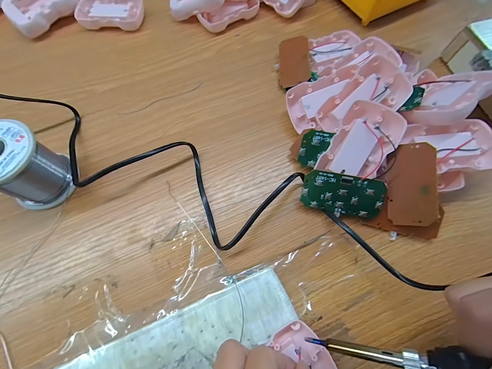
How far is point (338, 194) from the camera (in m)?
0.223
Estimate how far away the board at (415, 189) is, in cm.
21.8
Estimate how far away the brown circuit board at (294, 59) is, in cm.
29.5
